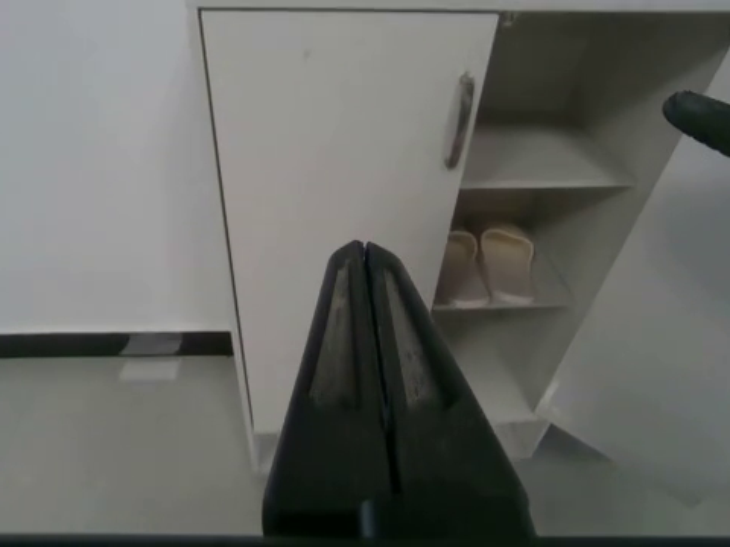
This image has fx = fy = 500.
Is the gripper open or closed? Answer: Closed
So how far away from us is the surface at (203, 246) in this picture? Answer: 36.9 in.
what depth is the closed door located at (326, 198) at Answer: 22.4 in.
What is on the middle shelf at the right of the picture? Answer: It is a pair of pale slippers.
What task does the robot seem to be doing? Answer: Opening or closing a cabinet door
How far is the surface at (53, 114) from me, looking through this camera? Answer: 28.6 in.
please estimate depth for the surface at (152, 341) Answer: 42.2 in.
